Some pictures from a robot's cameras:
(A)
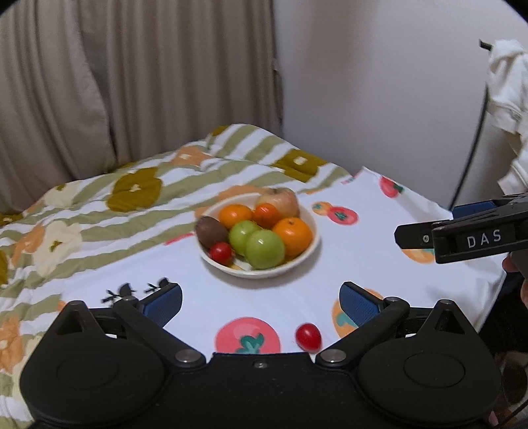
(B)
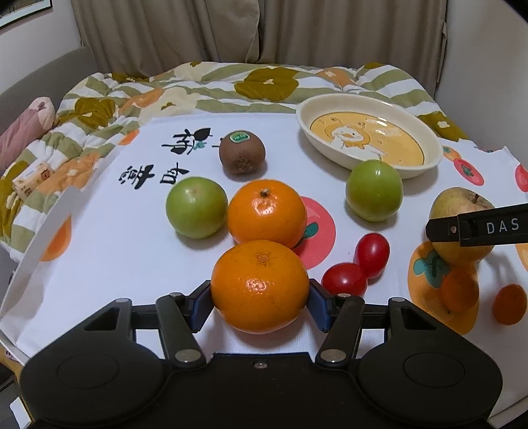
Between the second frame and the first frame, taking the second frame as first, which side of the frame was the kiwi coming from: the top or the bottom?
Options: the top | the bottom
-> the top
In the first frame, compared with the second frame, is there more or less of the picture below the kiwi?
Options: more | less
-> less
